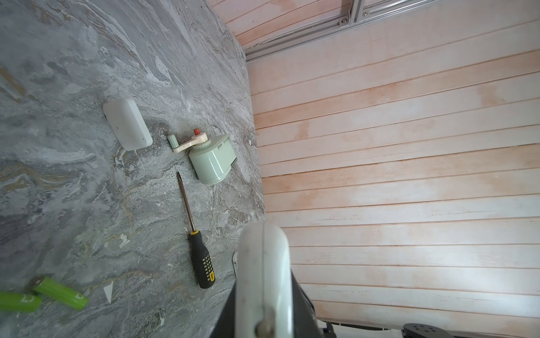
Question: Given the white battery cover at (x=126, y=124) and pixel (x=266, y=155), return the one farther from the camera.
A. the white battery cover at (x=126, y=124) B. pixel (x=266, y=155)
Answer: B

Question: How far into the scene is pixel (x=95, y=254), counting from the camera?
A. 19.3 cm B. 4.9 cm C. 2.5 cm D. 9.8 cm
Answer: A

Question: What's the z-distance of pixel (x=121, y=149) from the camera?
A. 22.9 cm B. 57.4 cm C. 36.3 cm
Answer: A

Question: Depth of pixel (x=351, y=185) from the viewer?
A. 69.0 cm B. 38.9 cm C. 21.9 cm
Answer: A

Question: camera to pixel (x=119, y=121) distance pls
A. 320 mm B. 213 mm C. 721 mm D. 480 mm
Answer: B

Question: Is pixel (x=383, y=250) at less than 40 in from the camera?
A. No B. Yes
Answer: B

